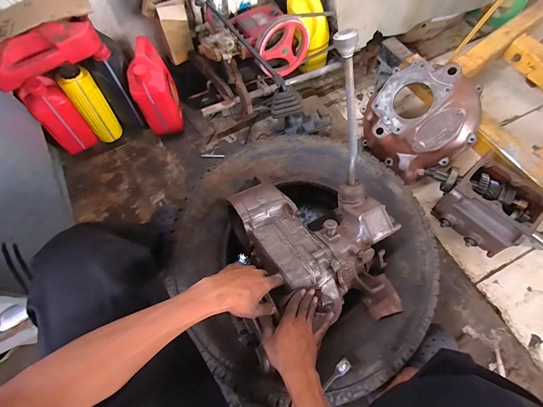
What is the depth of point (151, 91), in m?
0.948
